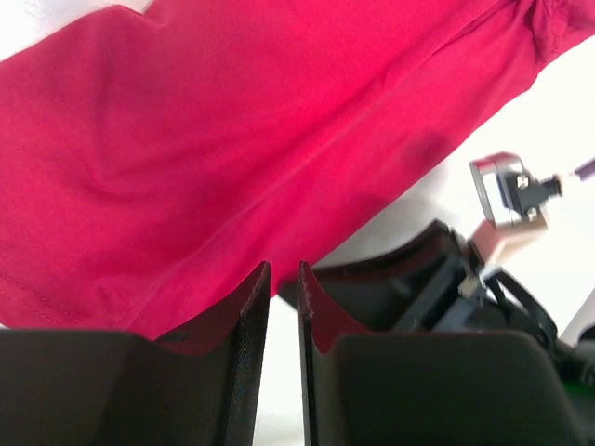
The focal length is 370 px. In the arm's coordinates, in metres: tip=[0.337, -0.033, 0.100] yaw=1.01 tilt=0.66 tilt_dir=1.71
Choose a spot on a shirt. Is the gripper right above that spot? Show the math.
Shirt: pixel (232, 139)
Going straight down, the gripper lands at: (214, 196)
Error right in the image ≈ 0.014 m
Error up in the image ≈ 0.032 m
Image right, in the arm's axes = (cos(yaw), sin(yaw)) = (cos(1.01), sin(1.01)) = (0.532, 0.847)
Image up, in the arm's axes = (-sin(yaw), cos(yaw)) = (-0.847, 0.532)
Move = error right × image right + error up × image up = 0.014 × (0.532, 0.847) + 0.032 × (-0.847, 0.532) = (-0.020, 0.029) m
Target = tip + move = (0.337, -0.033) + (-0.020, 0.029) = (0.317, -0.004) m
Distance to move = √((-0.020)² + 0.029²) = 0.035 m
Lined up (within 0.02 m)? 0.035 ≥ 0.02, so no
